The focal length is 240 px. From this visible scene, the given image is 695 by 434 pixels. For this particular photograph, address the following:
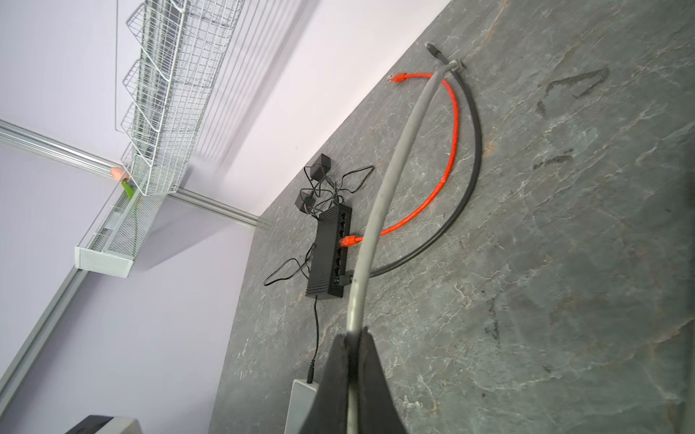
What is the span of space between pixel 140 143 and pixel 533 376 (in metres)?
0.86

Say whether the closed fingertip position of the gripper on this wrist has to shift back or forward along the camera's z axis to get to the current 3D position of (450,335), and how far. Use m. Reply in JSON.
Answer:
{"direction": "forward", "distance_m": 0.127}

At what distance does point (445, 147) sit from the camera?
0.30 meters

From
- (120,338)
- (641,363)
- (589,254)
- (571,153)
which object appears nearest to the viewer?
(641,363)

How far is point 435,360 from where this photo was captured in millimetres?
224

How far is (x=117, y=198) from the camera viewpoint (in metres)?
0.71

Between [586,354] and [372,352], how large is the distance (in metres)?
0.16

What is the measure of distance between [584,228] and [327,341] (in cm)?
31.8

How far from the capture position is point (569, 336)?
16.1cm

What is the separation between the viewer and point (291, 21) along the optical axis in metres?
0.46

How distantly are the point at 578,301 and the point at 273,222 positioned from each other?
0.71m

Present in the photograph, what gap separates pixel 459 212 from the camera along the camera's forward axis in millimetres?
255

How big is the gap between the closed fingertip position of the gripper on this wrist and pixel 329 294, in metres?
0.27

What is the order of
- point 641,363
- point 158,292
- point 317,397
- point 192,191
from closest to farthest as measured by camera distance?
1. point 317,397
2. point 641,363
3. point 158,292
4. point 192,191

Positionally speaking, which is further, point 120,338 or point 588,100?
point 120,338

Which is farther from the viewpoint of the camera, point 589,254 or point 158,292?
point 158,292

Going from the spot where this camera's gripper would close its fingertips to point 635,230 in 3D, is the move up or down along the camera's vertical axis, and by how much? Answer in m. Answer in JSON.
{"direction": "up", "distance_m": 0.037}

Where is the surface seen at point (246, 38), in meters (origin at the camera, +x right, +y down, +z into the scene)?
(-0.210, -0.320, 0.488)

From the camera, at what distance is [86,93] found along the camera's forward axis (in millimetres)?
558

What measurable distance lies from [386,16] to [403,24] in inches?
1.38

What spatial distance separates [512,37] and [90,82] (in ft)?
2.65

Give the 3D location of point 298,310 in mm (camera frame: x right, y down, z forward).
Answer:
(-97, 176, 450)

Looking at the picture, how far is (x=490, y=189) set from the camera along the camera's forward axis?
9.41 inches

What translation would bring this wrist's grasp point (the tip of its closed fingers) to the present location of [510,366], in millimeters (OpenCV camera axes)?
(118, 59, 86)

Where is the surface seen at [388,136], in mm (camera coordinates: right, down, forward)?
(63, -115, 413)

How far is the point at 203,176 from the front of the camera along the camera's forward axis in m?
0.79

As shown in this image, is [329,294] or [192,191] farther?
[192,191]
